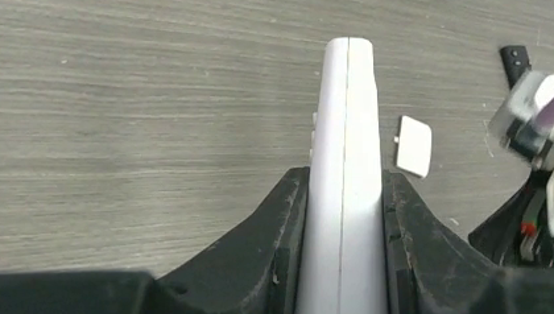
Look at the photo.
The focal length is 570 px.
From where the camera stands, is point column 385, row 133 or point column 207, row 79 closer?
point column 207, row 79
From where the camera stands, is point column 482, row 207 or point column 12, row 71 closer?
point column 12, row 71
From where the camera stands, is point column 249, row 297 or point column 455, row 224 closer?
point column 249, row 297
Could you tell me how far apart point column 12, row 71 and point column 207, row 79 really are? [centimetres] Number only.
12.0
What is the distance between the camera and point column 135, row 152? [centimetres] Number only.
36.7
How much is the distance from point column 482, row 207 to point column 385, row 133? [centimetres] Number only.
13.1
